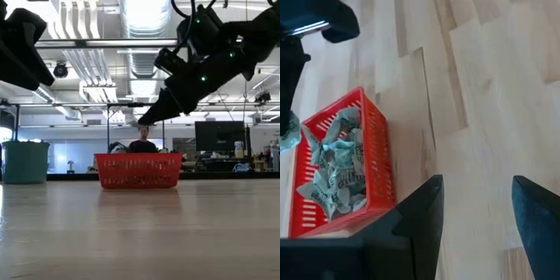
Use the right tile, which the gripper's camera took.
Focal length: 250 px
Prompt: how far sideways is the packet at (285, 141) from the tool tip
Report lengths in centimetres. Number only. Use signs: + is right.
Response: -16.1

